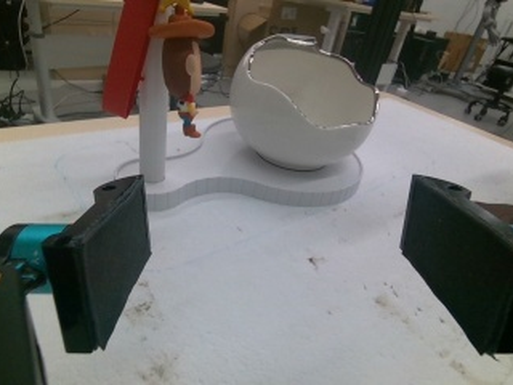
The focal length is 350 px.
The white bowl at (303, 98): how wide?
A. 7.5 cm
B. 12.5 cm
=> B
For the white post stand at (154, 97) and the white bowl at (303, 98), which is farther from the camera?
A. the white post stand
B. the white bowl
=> B
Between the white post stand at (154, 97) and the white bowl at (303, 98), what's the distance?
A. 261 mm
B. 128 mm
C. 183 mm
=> C
